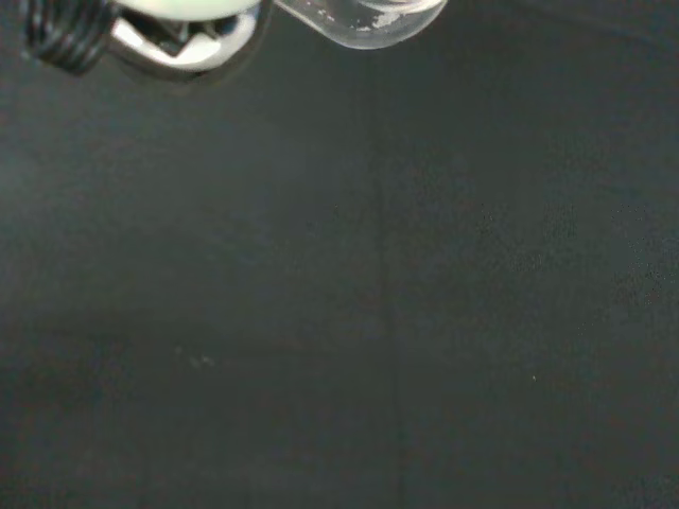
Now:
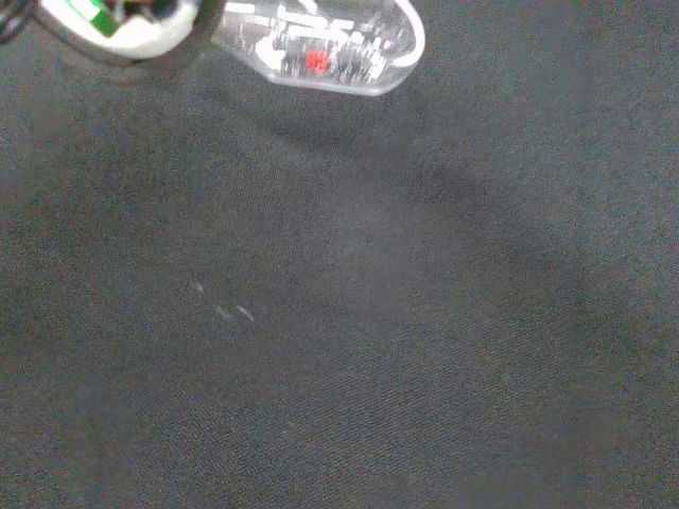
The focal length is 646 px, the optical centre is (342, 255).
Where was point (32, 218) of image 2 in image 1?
[68, 317]
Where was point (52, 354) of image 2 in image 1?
[100, 397]
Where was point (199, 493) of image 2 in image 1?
[203, 460]
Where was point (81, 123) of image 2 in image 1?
[83, 251]
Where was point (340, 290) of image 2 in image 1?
[261, 333]
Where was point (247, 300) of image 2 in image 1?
[208, 347]
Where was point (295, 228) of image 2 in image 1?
[229, 299]
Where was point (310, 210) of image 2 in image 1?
[236, 287]
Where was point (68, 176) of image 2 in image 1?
[83, 287]
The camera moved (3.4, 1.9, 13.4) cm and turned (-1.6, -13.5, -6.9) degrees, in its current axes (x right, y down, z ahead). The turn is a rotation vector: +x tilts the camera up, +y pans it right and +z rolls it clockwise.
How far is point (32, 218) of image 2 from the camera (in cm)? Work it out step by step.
In image 1: (68, 317)
Lens distortion: small
With the camera's turn undone = (68, 317) rotated by (1.6, 13.5, 6.9) degrees = (230, 273)
Parallax in x = 230 - 32 = 198 px
Pixels from centre = 230 - 342 = -112 px
Depth = (focal length * move right - pixels from centre * move ahead) / parallax = (646 * 3.4 - (-112) * 13.4) / 198 = (2196.4 - (-1500.8)) / 198 = 3697.2 / 198 = 18.7 cm
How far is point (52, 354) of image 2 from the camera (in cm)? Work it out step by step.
In image 1: (100, 397)
Lens distortion: small
With the camera's turn undone = (100, 397) rotated by (1.6, 13.5, 6.9) degrees = (250, 351)
Parallax in x = 250 - 52 = 198 px
Pixels from centre = 250 - 342 = -92 px
Depth = (focal length * move right - pixels from centre * move ahead) / parallax = (646 * 3.4 - (-92) * 13.4) / 198 = (2196.4 - (-1232.8)) / 198 = 3429.2 / 198 = 17.3 cm
